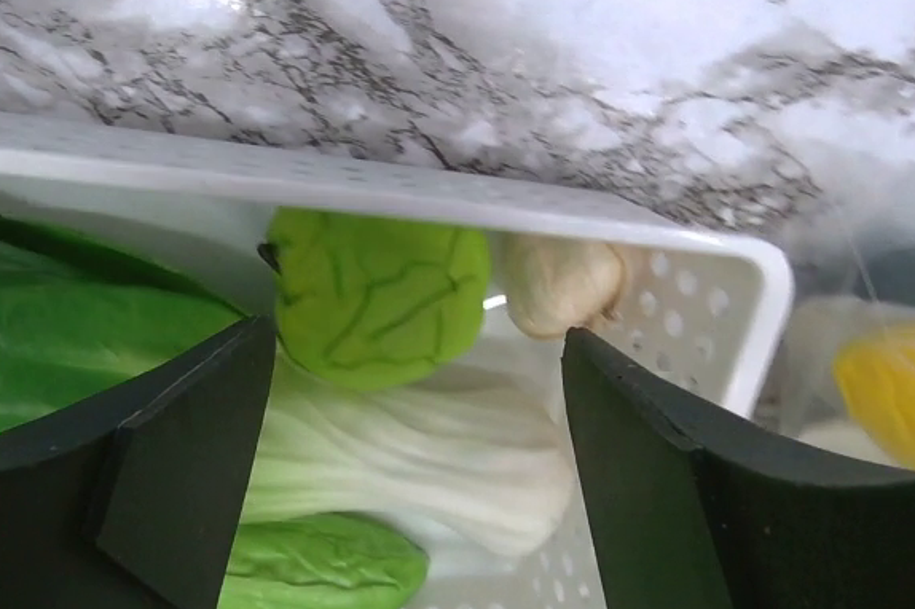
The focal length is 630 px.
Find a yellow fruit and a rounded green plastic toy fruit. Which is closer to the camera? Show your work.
Yellow fruit: at (890, 372), depth ≈ 20.1 cm
Rounded green plastic toy fruit: at (380, 297), depth ≈ 17.2 cm
Depths: 17.2 < 20.1
Answer: rounded green plastic toy fruit
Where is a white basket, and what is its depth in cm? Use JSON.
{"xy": [738, 303], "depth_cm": 17.3}
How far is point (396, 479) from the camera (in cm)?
19.9
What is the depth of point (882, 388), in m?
0.203
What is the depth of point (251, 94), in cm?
20.5
